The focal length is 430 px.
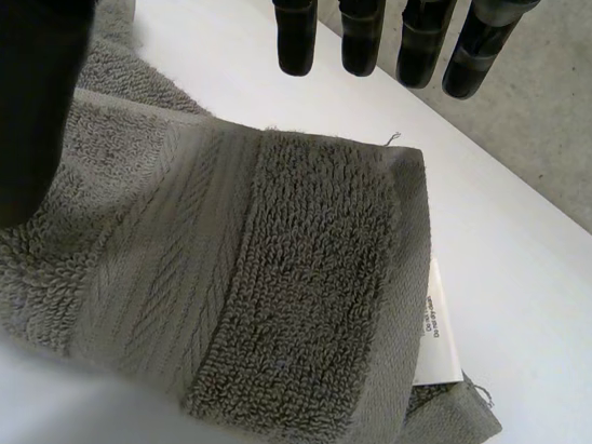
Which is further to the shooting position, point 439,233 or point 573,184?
point 573,184

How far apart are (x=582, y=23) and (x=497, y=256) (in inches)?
12.41

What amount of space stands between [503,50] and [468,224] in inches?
10.76

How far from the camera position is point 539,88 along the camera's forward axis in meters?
0.547

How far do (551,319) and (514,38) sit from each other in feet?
1.193

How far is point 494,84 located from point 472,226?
0.814 feet

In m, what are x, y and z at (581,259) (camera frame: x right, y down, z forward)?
(0.323, 0.043, 0.489)

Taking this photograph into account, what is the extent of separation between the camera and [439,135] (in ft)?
1.845

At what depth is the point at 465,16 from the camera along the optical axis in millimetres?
568

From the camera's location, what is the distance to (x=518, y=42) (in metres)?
0.544

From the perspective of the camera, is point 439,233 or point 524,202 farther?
point 524,202

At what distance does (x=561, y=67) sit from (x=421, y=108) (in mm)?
170

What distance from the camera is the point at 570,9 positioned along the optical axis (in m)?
0.506

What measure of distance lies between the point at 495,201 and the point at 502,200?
1.9 centimetres

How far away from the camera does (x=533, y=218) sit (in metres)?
0.513

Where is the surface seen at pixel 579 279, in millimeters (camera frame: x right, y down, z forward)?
(297, 60, 454)

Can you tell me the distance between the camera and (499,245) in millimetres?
435

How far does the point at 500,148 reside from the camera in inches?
23.29

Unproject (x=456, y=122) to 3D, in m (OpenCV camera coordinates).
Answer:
(0.229, -0.142, 0.613)

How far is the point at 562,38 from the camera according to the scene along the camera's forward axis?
1.701ft

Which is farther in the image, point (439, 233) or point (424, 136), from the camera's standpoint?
point (424, 136)
